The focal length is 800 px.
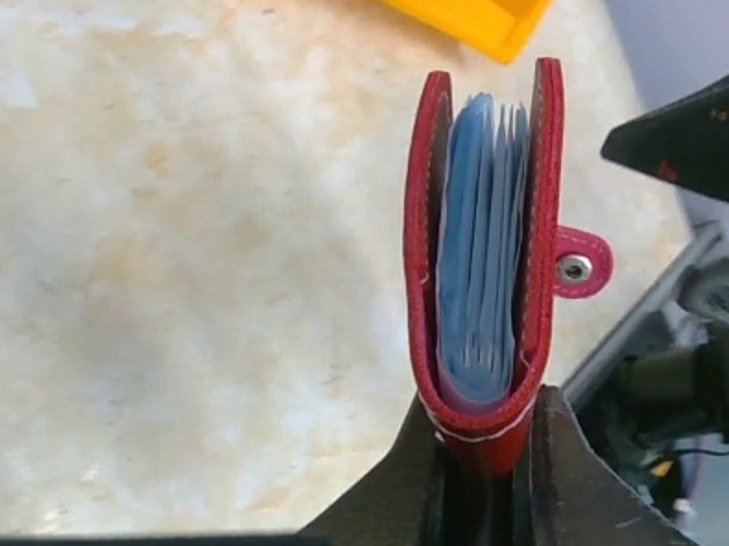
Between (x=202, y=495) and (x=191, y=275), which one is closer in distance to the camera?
(x=202, y=495)

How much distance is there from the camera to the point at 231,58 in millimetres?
379

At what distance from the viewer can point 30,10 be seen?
317 millimetres

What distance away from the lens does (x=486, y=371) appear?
102mm

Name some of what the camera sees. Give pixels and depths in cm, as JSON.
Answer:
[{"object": "card holder", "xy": [425, 253], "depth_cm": 11.1}]

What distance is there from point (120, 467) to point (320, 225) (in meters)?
0.147

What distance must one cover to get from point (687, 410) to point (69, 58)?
15.74 inches

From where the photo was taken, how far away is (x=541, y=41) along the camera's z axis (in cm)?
60.0

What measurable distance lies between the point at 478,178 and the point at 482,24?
38.2 cm

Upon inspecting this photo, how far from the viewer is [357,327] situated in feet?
1.285

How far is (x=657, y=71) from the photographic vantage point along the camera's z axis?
0.746m

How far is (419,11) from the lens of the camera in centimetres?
43.9

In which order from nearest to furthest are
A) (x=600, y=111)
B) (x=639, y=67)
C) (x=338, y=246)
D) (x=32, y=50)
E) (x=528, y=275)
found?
(x=528, y=275) < (x=32, y=50) < (x=338, y=246) < (x=600, y=111) < (x=639, y=67)

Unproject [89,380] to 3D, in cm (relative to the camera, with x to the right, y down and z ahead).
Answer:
(-9.4, 3.8, 29.6)

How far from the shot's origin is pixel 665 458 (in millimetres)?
539

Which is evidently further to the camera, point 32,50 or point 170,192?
point 170,192

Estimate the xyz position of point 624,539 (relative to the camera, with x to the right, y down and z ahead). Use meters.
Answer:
(0.027, 0.027, 0.078)

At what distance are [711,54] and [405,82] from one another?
39.8cm
